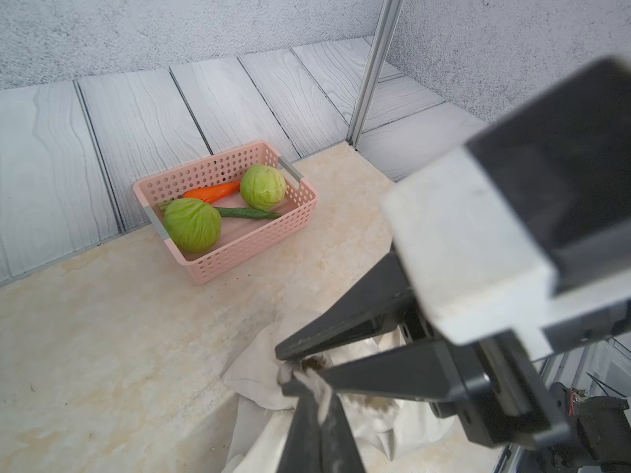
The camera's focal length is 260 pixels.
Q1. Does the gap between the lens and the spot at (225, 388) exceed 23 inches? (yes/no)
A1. No.

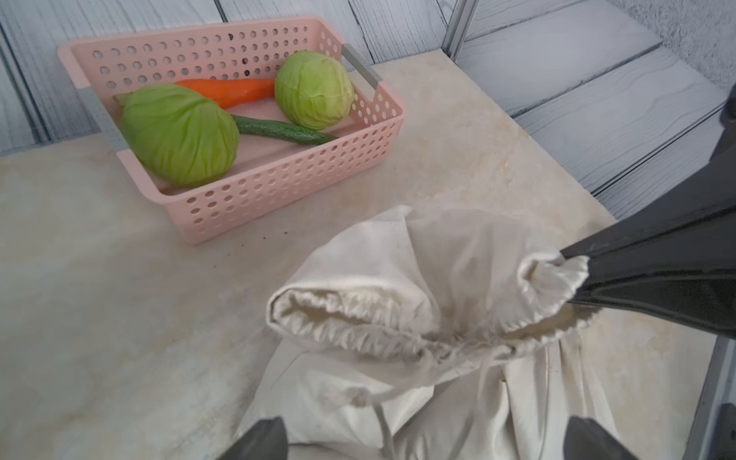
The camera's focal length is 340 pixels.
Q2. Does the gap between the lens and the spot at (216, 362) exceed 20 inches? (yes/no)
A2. No.

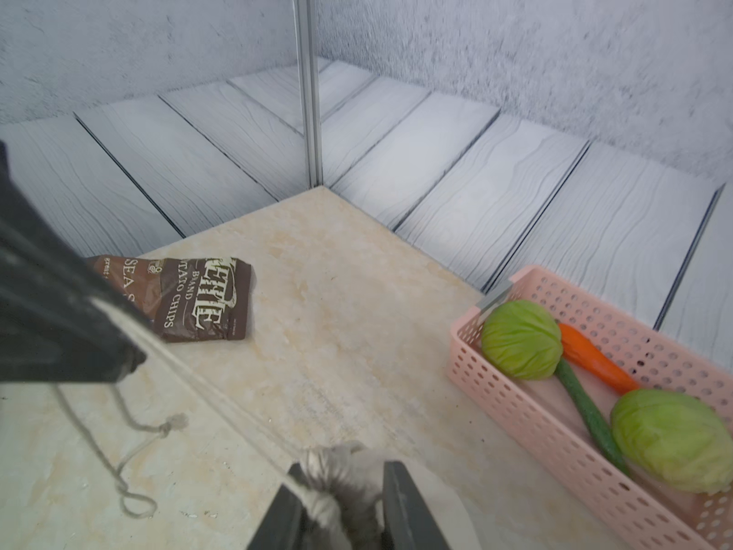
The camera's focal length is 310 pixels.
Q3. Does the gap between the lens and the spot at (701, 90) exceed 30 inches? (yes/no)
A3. No.

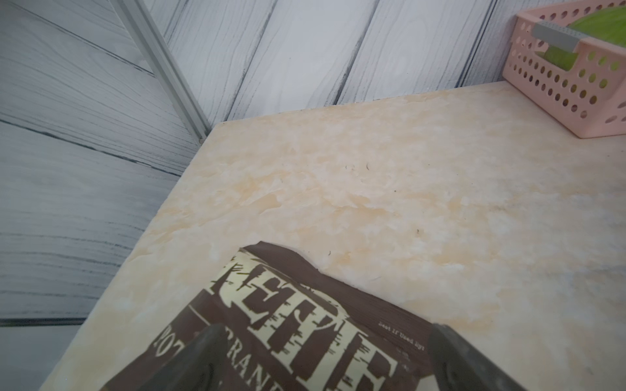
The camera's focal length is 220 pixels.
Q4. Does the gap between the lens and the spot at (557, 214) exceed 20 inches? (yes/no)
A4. No.

